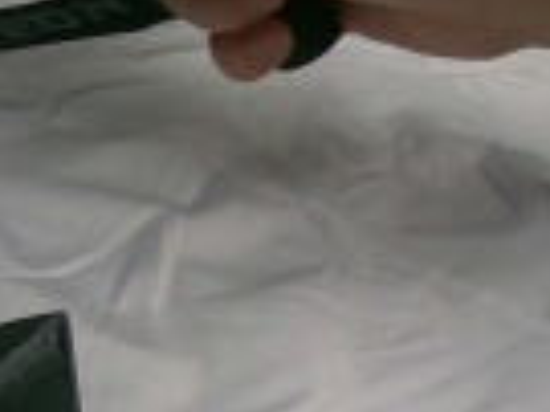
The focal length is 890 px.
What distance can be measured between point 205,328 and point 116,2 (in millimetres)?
181

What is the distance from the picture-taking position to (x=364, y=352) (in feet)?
0.746

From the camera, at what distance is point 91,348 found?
0.218 meters

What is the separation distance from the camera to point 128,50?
343 millimetres

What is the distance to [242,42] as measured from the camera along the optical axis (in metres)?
0.252

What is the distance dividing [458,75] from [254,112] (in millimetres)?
101

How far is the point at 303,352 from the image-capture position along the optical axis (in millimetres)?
225

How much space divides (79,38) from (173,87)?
0.044 m

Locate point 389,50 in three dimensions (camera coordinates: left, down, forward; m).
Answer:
(-0.050, -0.066, 0.382)

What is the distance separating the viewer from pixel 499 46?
24.9cm

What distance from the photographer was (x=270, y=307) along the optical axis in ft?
0.778

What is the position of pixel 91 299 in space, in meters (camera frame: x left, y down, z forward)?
(0.045, 0.024, 0.232)

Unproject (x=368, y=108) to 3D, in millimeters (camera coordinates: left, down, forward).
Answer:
(-36, -37, 338)

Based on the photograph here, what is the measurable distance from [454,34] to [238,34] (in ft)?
0.195

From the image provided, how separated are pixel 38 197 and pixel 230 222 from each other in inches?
2.08

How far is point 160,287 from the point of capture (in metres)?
0.239

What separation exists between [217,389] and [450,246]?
95 millimetres

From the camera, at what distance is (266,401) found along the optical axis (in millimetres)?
210
